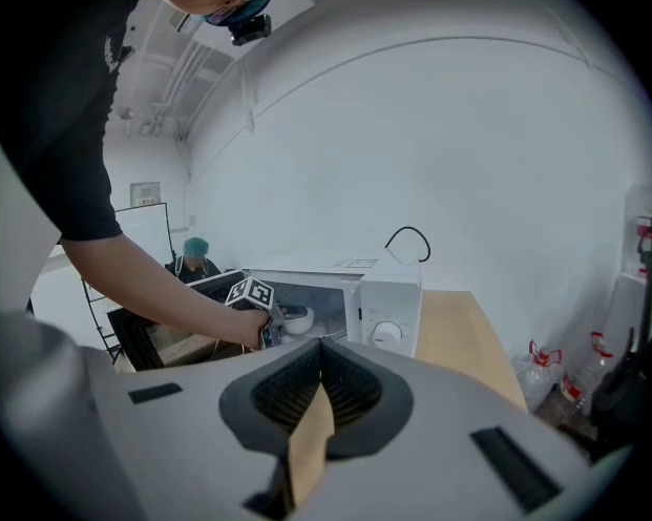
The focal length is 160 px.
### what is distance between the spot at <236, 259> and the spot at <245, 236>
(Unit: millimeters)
The estimated distance from the spot at <245, 236> to the spot at <236, 259> is 297 mm.

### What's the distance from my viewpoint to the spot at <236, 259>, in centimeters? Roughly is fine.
Relative to the camera, the spot at <236, 259> sits at a depth of 140 cm.

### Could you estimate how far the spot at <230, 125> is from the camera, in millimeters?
The spot at <230, 125> sits 1087 mm from the camera.

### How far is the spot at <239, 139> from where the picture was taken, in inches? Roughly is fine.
From the lens, the spot at <239, 139> is about 42 in away.

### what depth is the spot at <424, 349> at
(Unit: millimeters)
From where the picture was taken, the spot at <424, 349> is about 340 mm away.

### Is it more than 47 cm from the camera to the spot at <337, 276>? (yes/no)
No

